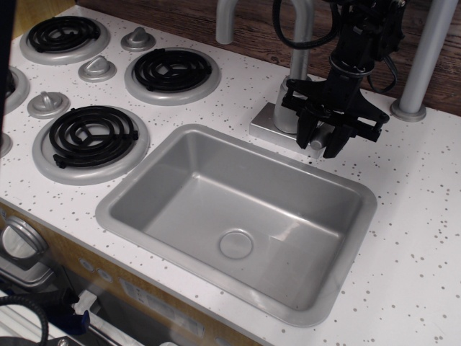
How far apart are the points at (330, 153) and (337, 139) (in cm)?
2.3
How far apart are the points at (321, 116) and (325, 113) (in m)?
0.005
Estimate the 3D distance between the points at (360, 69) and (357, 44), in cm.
2.3
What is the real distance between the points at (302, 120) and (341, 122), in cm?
3.8
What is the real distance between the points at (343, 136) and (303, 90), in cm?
6.0
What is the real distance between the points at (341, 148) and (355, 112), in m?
0.045
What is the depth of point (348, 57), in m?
0.376
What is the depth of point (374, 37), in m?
0.354
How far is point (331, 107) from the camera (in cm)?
41.4
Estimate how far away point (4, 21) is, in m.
0.127
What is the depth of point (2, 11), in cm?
12.5
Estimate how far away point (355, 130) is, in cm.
43.2
